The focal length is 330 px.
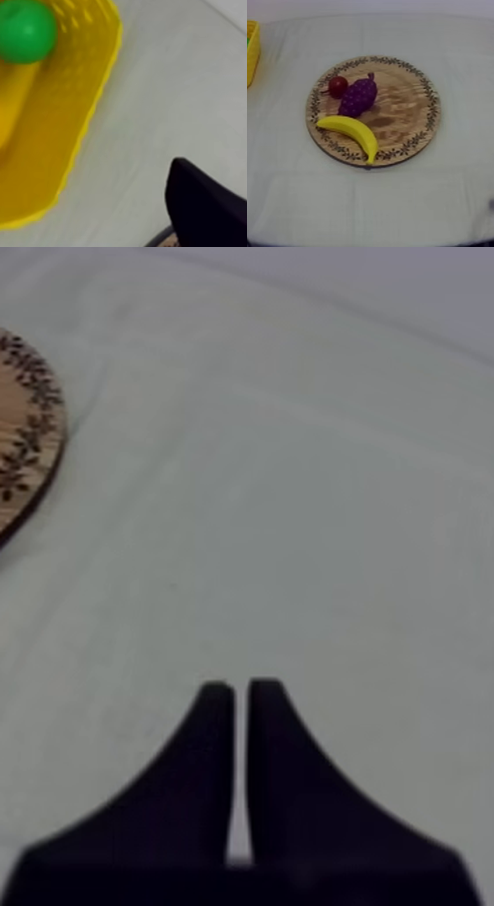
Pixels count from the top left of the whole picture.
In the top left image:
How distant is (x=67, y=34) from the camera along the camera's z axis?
0.297 m

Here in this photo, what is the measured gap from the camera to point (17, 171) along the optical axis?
10.94 inches

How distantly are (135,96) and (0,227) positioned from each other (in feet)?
0.768

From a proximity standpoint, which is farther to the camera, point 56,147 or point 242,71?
point 242,71

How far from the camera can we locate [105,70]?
0.244 meters

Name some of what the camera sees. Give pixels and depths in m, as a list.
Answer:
- whole pear [14,30]: 0.253 m

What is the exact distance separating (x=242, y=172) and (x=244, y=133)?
5.7 centimetres

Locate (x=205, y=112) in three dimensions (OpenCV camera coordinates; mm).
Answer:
(112, -14, 435)

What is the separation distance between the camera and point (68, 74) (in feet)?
0.950

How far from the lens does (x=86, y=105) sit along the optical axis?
0.826 feet

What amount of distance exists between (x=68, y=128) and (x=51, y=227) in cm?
15.5

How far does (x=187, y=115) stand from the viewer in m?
0.424

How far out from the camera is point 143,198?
397mm

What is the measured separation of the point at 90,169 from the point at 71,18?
0.177 meters

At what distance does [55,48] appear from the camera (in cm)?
31.6

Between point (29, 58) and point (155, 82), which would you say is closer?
point (29, 58)

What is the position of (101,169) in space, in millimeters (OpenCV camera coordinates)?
(-26, 54, 379)
